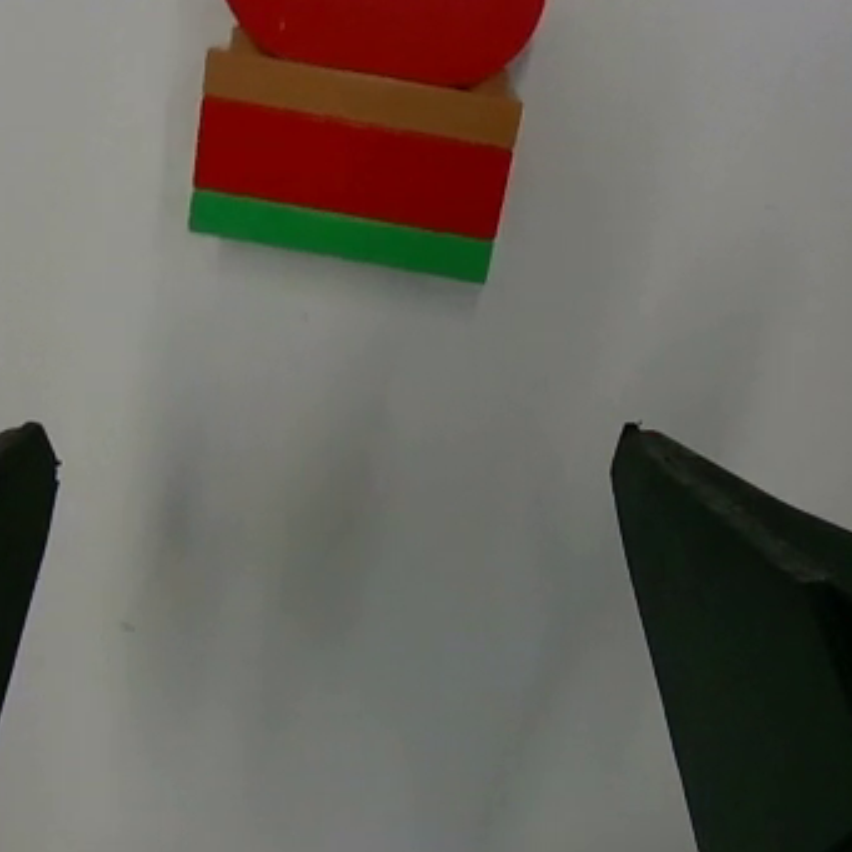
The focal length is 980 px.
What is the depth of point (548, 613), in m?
0.265
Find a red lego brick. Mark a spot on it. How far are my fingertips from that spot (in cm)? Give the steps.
Where the fingertips would meet: pixel (329, 455), depth ≈ 14.9 cm
Red lego brick: pixel (301, 158), depth ≈ 19.9 cm
Ahead = object depth − fingertip depth = 19.9 − 14.9 = 5.0 cm
Right of the fingertips ≈ -0.8 cm
Down from the fingertips ≈ -5.4 cm
Total distance = √(ahead² + right² + down²) = √(5.0² + (-0.8)² + (-5.4)²) = 7.4 cm
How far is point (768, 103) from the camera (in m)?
0.217
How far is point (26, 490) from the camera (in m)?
0.141
